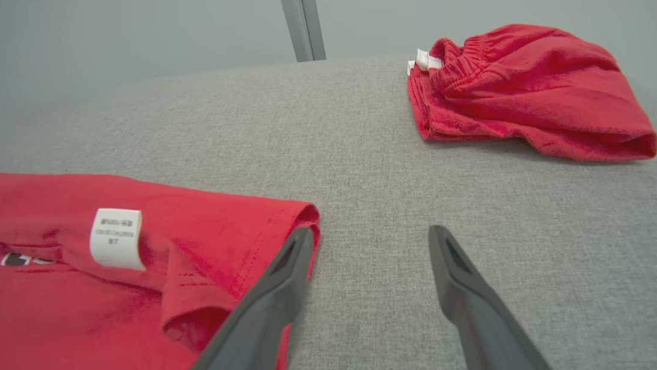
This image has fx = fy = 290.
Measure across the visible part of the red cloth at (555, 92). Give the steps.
Physical size ≈ 18.0 cm
Edge pixels: (411, 73), (637, 103)
Size in pixels = √((637 − 411)² + (103 − 73)²) = 228 px
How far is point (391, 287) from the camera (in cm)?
15.3
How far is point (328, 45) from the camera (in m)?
0.66
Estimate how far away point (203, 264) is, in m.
0.15
